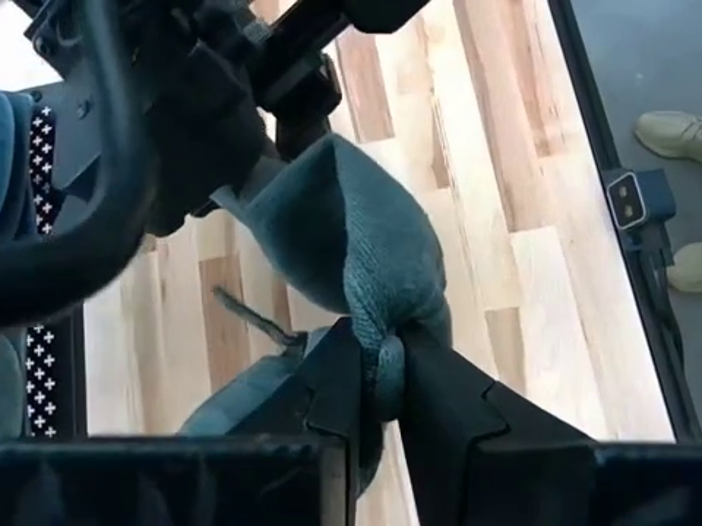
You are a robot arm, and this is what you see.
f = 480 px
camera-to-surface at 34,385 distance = 31.4 centimetres
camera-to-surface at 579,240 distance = 45.1 centimetres
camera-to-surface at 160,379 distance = 46.2 centimetres
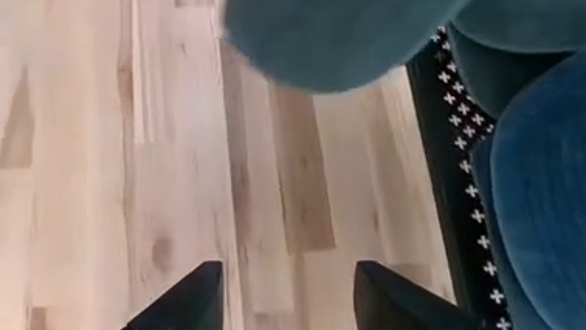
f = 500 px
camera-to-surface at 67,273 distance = 41.1 centimetres
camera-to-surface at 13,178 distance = 43.7 centimetres
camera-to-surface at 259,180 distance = 46.7 centimetres
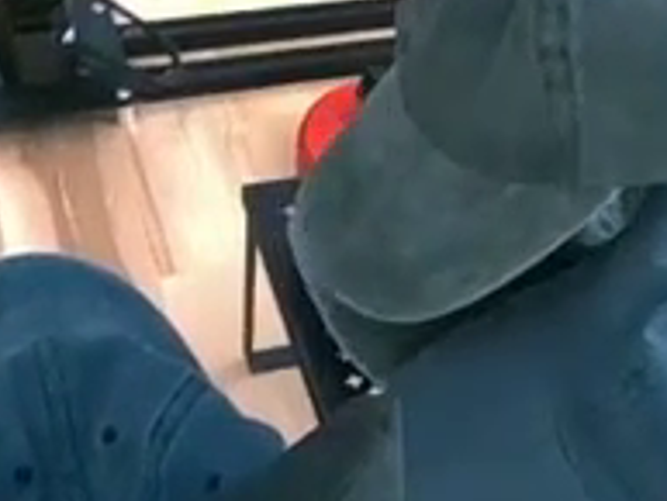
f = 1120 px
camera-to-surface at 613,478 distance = 37.2 centimetres
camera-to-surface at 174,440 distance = 62.0 centimetres
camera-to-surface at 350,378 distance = 51.8 centimetres
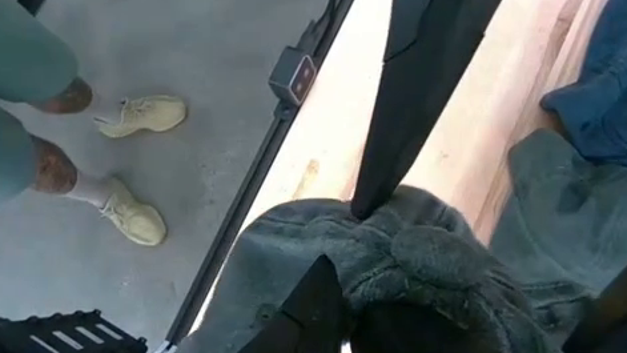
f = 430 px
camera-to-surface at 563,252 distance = 36.4 centimetres
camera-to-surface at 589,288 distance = 35.8 centimetres
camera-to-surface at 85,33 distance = 160.6 centimetres
